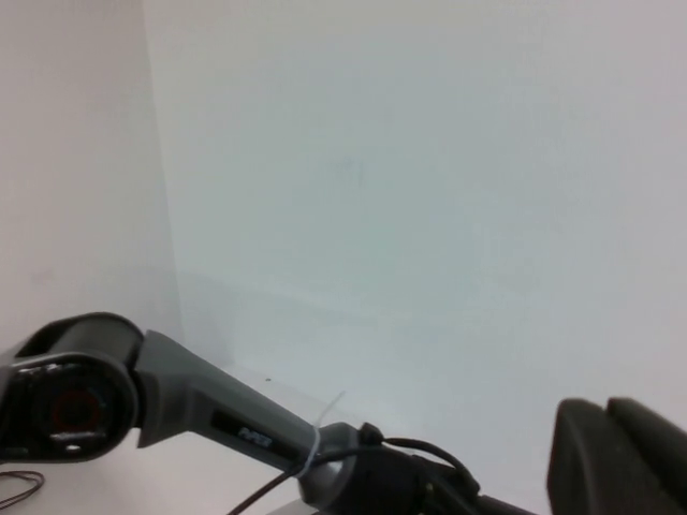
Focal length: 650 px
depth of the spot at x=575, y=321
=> It's 66.3 cm away.
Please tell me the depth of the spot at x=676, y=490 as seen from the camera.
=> I'd estimate 8.2 cm.
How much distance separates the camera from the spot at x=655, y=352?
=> Roughly 61.6 cm.
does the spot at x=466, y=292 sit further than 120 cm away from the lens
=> No
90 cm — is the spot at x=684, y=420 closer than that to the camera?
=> Yes
